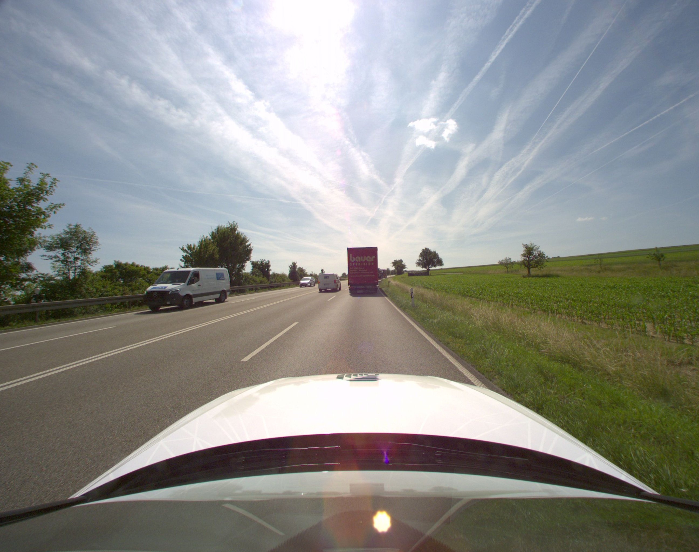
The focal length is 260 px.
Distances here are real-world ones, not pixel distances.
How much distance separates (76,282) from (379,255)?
1878 cm

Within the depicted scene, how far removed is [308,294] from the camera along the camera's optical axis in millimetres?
23201

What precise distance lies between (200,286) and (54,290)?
662 centimetres

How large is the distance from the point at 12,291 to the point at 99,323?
6485 mm

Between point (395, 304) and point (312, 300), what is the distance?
5858mm

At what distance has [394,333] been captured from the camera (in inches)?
277

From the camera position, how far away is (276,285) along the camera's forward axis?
119ft

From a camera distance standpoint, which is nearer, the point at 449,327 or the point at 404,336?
the point at 404,336

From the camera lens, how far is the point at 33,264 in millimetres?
12516

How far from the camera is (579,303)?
555 inches

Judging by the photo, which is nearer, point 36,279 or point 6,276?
point 6,276

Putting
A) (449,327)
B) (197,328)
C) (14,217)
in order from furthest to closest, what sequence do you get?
(14,217)
(197,328)
(449,327)

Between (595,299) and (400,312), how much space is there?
12665 millimetres

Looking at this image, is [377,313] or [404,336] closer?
[404,336]

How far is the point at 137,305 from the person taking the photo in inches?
691

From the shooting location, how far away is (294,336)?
6.80 m

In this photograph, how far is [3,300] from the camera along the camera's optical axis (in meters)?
12.5

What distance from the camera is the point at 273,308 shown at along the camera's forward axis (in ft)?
43.5

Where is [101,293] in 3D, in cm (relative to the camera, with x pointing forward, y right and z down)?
(1512, -1462, 107)

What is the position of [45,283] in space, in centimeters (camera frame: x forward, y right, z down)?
(1411, -1668, 48)

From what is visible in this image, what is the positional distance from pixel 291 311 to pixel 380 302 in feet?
17.6

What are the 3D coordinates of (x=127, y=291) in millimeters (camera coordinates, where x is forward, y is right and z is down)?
(16725, -14500, 1071)

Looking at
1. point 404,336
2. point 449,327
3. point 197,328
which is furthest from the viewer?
point 197,328
